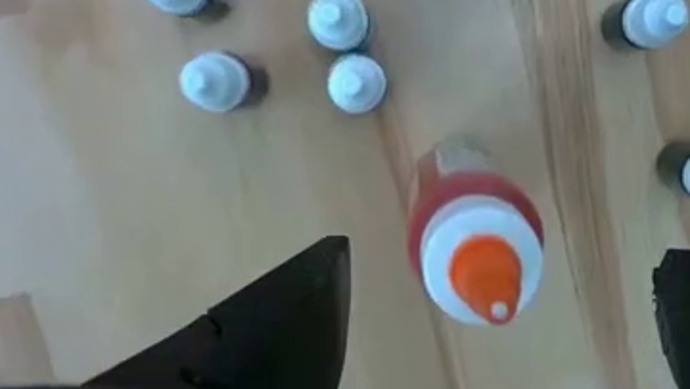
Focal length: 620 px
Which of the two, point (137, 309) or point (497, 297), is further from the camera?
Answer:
point (137, 309)
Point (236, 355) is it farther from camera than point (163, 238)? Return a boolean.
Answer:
false
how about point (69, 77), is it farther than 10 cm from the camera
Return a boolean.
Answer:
true
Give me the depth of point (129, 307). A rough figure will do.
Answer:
around 25 cm
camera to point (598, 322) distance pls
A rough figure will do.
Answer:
around 23 cm
